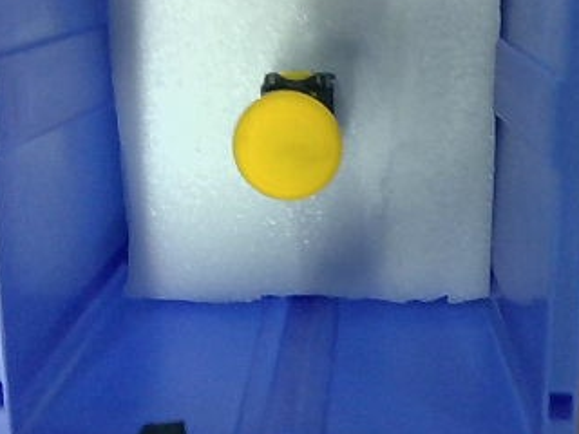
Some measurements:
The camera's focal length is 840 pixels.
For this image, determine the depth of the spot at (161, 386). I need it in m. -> 0.336
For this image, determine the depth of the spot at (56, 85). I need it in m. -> 0.319
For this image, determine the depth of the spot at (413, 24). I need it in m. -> 0.350
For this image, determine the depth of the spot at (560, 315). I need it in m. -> 0.272
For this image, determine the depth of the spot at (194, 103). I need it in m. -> 0.368
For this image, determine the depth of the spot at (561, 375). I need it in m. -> 0.276
